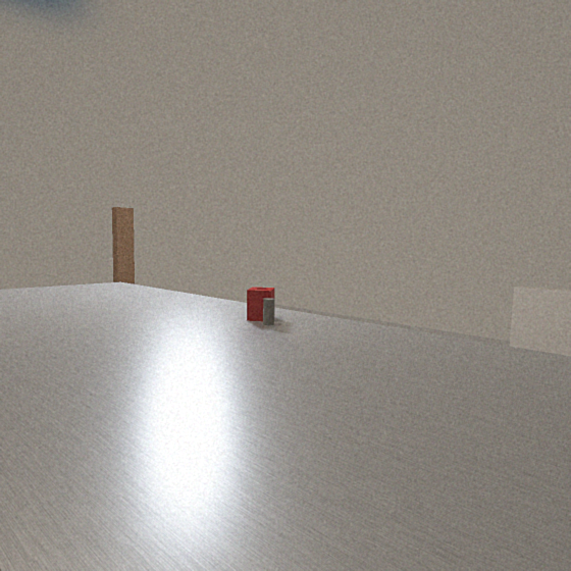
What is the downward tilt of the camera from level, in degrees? About 6 deg.
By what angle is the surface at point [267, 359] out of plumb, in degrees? About 90 deg.
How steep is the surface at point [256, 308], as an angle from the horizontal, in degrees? About 90 deg.
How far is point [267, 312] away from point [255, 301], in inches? About 2 inches.
